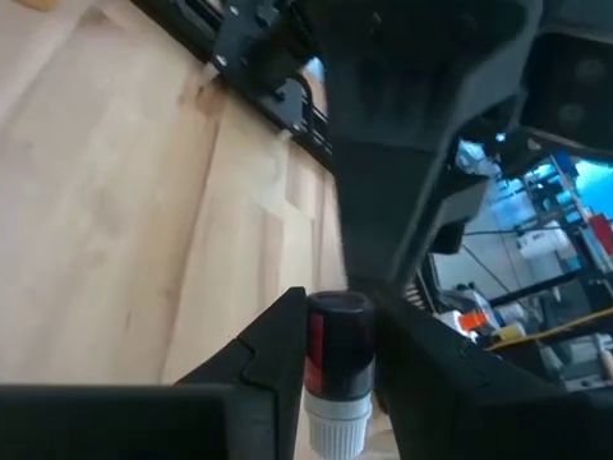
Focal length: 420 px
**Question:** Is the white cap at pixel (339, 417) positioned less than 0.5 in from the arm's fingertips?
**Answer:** no

